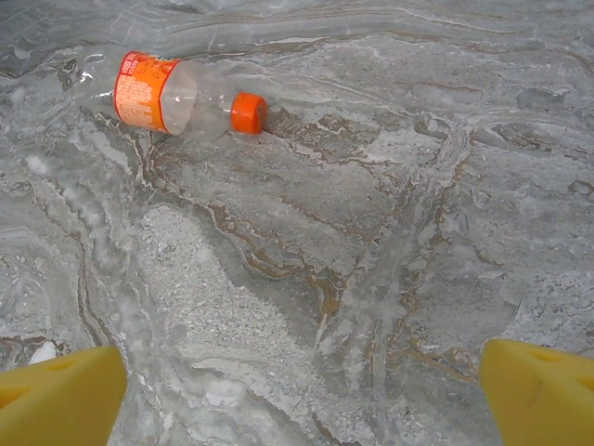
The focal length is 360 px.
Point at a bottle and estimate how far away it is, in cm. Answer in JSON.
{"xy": [180, 98], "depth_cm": 27.1}
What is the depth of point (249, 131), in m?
0.282
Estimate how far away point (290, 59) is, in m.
0.331
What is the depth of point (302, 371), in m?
0.214
